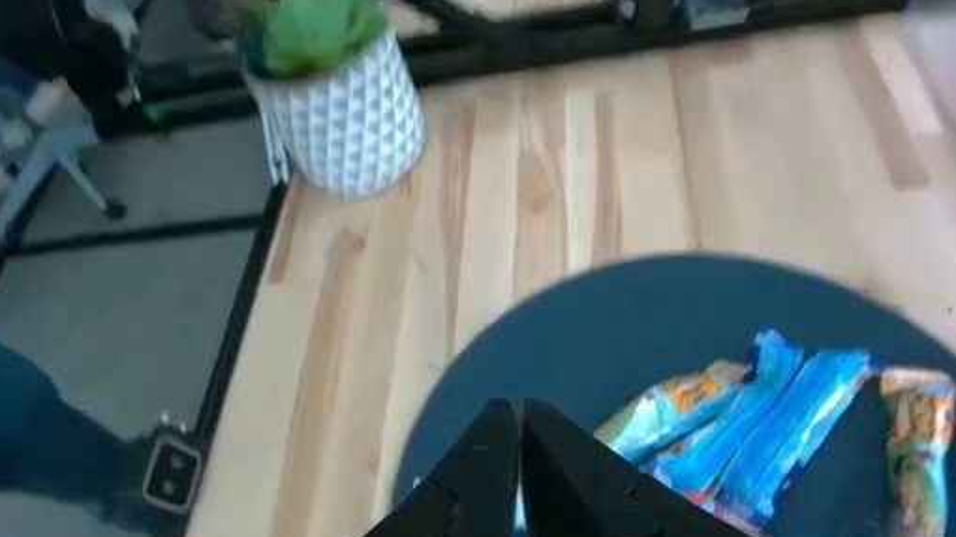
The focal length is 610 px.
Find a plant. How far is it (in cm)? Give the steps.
Position in the image: (308, 30)
Opposite edges: (241, 35), (380, 35)
Span in the image = 380 - 241 = 139 px
Physical span: about 10.7 cm
Distance from the camera = focal length * physical span / span in the image = 610 * 10.7 / 139 = 47.0 cm
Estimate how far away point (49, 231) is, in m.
2.090
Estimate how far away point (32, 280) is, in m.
1.978
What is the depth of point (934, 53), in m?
0.502
